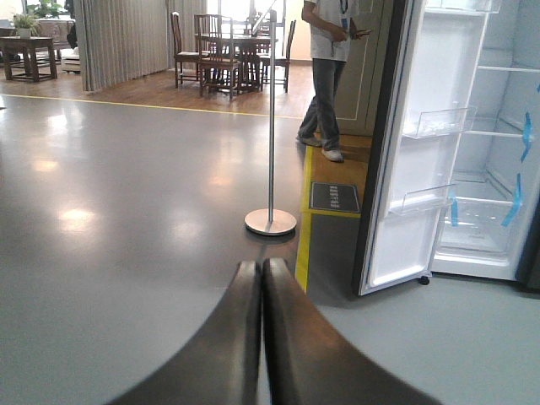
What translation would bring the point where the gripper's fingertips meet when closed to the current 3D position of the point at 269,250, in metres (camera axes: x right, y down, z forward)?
(0.045, 0.283, 1.837)

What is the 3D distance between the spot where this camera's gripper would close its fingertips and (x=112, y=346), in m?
1.38

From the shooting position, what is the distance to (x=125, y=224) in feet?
6.99

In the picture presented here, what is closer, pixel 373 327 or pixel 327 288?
pixel 373 327

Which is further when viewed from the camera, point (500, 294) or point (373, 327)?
point (500, 294)

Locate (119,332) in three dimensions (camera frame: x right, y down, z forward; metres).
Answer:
(-0.475, 0.502, 1.420)

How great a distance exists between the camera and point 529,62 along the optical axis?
1.71m

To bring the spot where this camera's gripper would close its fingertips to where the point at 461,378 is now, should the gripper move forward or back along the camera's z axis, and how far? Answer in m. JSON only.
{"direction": "forward", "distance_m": 1.147}

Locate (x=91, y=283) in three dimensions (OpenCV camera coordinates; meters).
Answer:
(-0.666, 0.394, 1.661)

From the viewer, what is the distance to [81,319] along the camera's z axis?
4.754ft

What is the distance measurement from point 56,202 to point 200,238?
880 millimetres

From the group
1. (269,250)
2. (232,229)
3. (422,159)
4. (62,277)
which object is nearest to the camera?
(422,159)

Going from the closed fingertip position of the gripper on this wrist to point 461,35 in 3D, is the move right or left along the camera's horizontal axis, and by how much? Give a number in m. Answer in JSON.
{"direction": "right", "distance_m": 0.627}

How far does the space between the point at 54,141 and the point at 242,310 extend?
363.9 centimetres

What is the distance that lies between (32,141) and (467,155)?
3.06 metres

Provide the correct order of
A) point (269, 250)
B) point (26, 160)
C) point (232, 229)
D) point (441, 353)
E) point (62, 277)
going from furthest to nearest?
1. point (26, 160)
2. point (232, 229)
3. point (269, 250)
4. point (62, 277)
5. point (441, 353)

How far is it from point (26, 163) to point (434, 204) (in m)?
2.59

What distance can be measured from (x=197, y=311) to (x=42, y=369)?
0.51m

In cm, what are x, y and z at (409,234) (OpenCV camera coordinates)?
(57.7, 19.5, 161.2)

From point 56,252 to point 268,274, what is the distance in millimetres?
1990

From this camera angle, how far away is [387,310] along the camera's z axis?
1.56m

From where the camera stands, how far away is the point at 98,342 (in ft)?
4.43

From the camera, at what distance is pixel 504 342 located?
4.662ft

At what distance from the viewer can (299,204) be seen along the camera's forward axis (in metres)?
2.52

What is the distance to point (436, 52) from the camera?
1286 mm

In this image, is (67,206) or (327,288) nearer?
(327,288)

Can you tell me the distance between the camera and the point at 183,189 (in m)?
2.59
